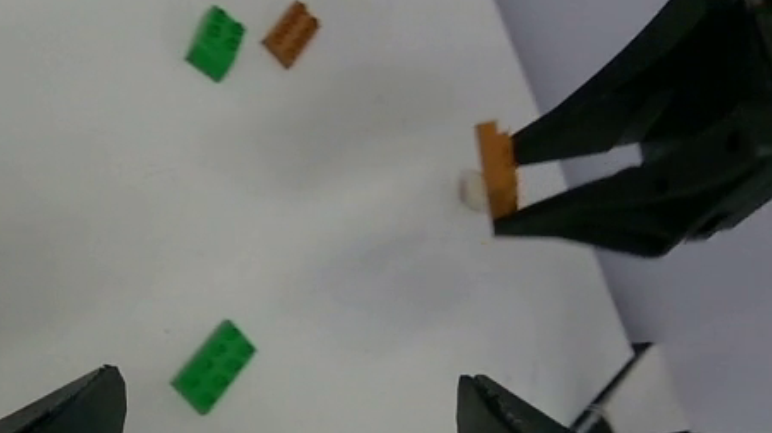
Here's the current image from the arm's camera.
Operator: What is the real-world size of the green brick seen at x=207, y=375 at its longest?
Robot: 63 mm
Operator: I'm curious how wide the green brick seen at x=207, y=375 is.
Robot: 31 mm
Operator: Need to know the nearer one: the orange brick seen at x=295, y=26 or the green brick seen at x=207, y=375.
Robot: the green brick
